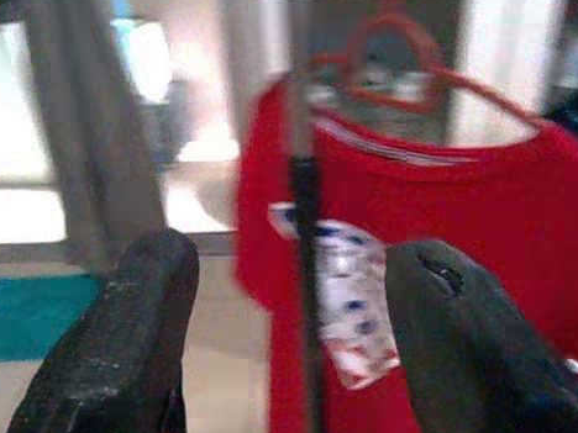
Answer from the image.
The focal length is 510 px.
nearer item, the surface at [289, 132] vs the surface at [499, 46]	the surface at [289, 132]
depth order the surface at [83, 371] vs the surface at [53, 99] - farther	the surface at [53, 99]
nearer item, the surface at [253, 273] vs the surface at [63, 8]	the surface at [253, 273]
